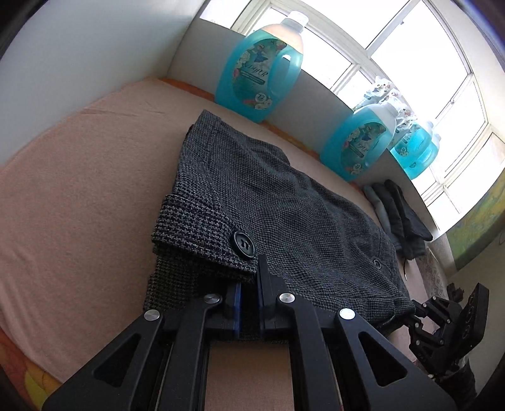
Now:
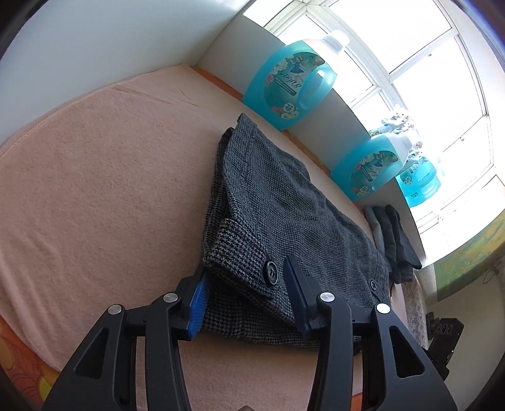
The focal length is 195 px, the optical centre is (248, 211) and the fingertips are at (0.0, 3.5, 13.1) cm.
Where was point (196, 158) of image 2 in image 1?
[159, 161]
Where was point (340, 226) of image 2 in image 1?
[329, 205]
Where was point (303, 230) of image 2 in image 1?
[281, 213]
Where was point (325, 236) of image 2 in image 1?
[310, 217]
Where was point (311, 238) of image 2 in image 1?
[293, 221]
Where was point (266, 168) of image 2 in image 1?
[232, 156]
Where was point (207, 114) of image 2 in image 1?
[173, 118]
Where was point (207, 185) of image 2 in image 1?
[169, 184]
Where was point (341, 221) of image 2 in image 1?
[330, 200]
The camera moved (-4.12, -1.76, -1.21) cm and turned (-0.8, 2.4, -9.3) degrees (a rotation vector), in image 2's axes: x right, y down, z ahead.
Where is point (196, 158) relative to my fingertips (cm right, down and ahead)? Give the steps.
Same point in image 1: (159, 161)
Lens distortion: too large to triangulate
Depth by eye ~ 20.7 cm
Right of the camera ~ -5.8 cm
Down from the camera ~ -5.9 cm
Offset = (right, down, depth) - fingertips = (-5.8, -5.9, 20.7) - (0.0, 3.5, 13.1) = (-5.8, -9.4, 7.6) cm
If I closed now, would that point be between the fingertips? no
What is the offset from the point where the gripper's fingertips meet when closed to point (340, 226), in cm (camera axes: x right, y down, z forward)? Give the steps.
Same point in image 1: (329, 205)
Lens distortion: too large to triangulate
Depth by eye ~ 29.7 cm
Right of the camera ~ 15.2 cm
Down from the camera ~ 2.5 cm
Offset = (right, down, depth) - fingertips = (15.2, 2.5, 29.7) - (0.0, 3.5, 13.1) = (15.2, -1.0, 16.6) cm
If I closed now, would that point be between the fingertips? no
